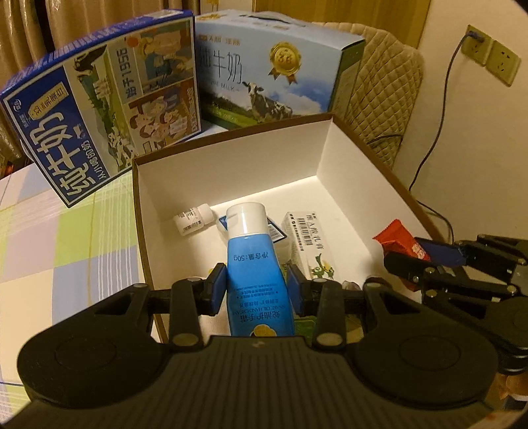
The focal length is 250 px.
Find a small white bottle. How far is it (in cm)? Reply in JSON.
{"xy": [193, 219], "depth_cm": 29.1}
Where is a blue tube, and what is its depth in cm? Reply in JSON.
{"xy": [259, 309], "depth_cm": 12.9}
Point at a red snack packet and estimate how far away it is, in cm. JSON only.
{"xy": [395, 239], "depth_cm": 17.7}
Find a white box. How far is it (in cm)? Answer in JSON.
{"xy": [307, 163], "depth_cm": 34.1}
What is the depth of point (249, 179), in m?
0.317
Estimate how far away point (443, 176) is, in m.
0.566
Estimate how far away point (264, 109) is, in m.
0.354
